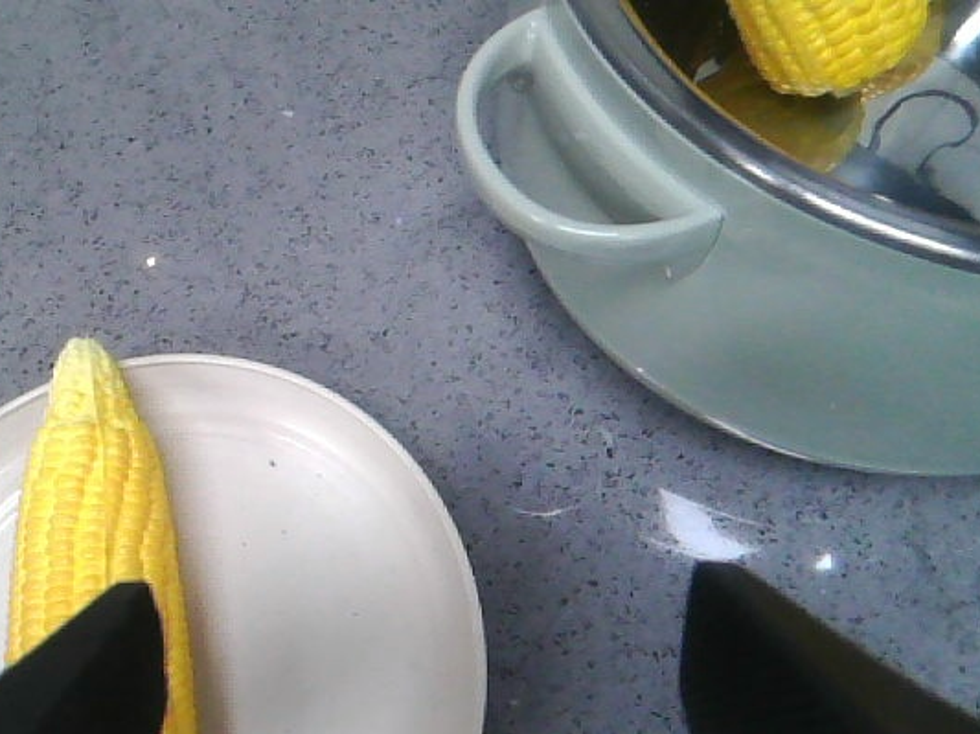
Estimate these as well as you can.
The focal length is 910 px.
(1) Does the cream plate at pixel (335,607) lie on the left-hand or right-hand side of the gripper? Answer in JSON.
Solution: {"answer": "left"}
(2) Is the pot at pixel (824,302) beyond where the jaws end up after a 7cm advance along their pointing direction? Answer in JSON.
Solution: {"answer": true}
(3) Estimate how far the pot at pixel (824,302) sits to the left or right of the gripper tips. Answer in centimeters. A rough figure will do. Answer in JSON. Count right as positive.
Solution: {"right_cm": 9}
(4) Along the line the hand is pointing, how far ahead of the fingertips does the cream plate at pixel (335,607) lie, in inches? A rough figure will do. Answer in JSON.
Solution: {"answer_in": 6}
